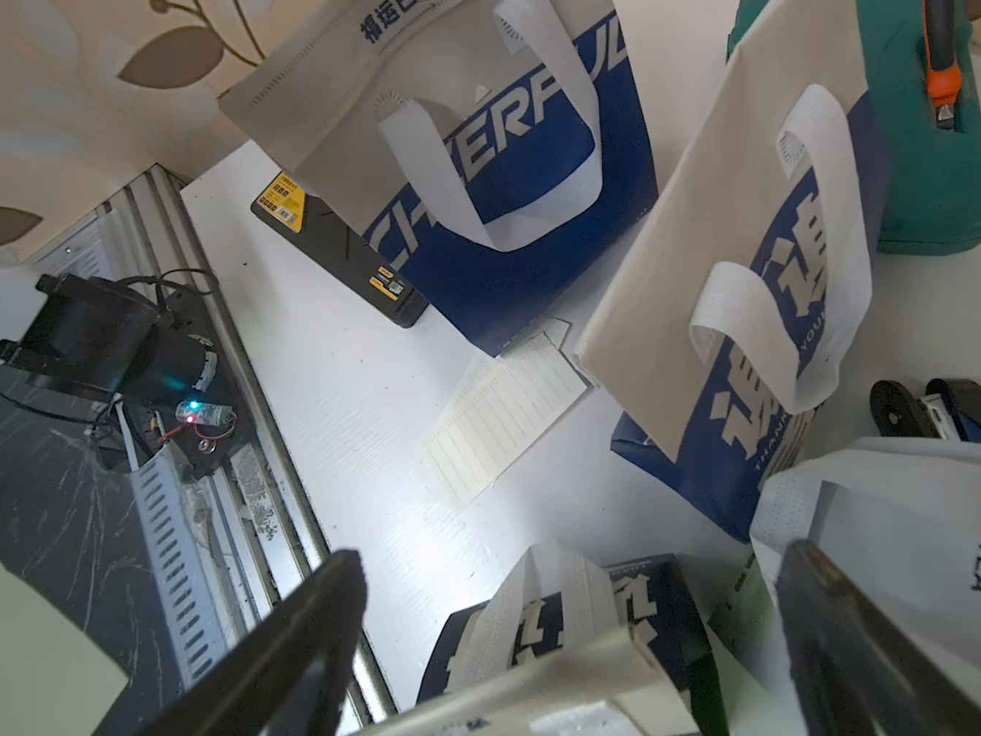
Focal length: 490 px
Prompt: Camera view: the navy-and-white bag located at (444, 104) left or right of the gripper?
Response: left

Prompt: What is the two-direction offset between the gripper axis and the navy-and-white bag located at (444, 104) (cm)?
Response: left 6.6, then up 5.8

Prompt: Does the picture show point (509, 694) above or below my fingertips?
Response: below

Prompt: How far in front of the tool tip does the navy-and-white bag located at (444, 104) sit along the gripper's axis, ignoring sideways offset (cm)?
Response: 22.0

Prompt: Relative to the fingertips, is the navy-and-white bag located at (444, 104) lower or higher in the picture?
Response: higher

